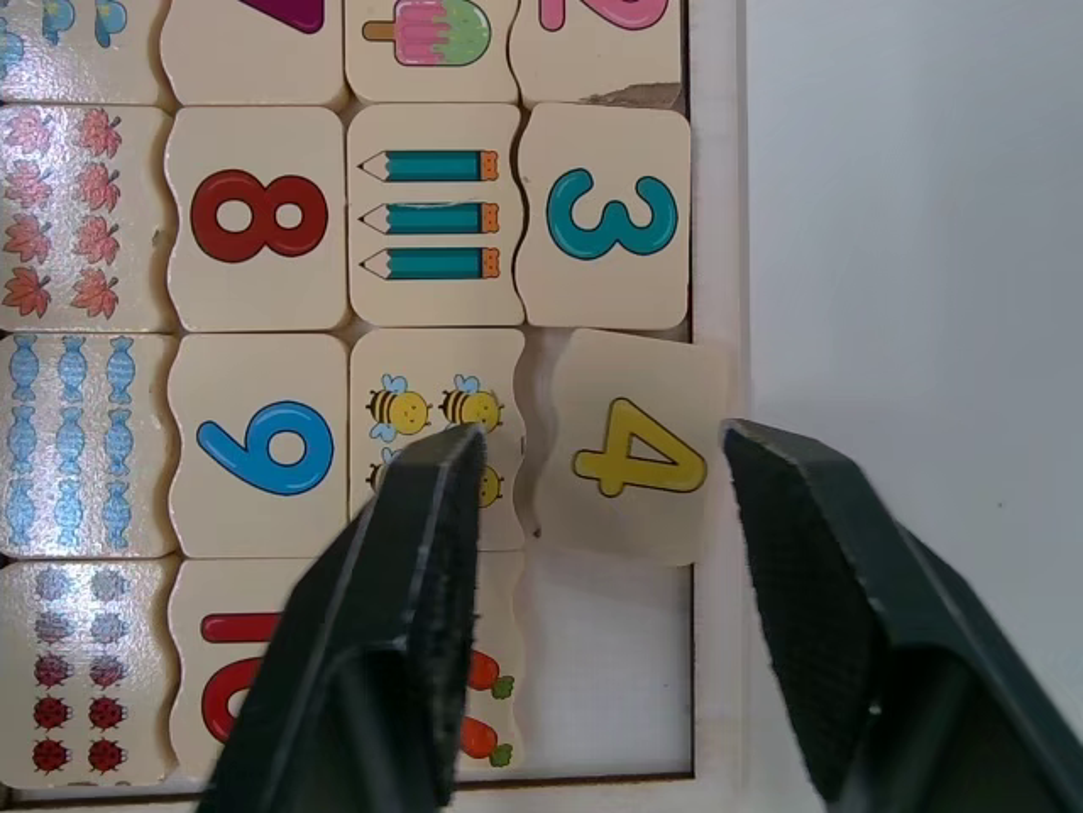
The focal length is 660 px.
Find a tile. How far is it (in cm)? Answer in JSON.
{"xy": [434, 190], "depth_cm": 10.4}
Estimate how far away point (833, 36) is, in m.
0.108
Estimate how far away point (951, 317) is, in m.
0.110
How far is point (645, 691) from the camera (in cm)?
11.0
